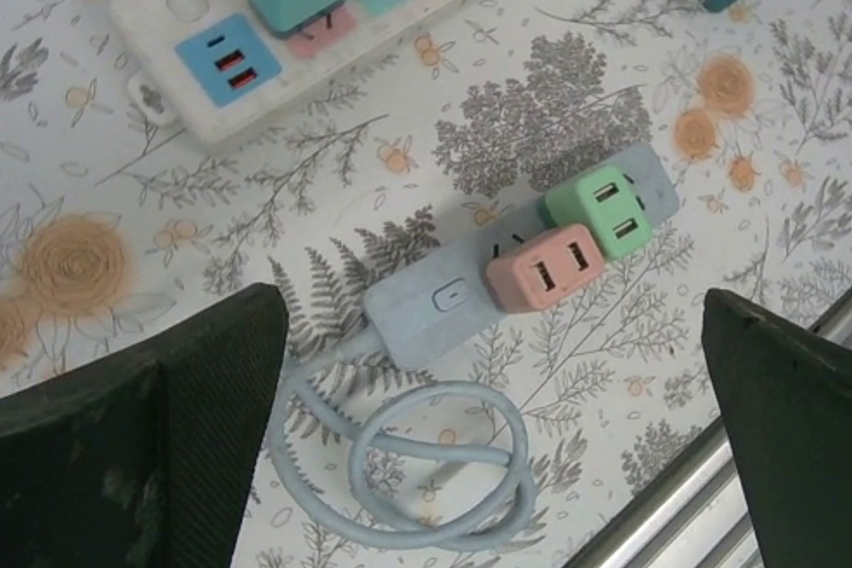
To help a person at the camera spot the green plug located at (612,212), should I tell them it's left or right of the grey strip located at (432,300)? Right
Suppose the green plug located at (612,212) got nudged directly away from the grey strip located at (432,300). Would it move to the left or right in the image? Right
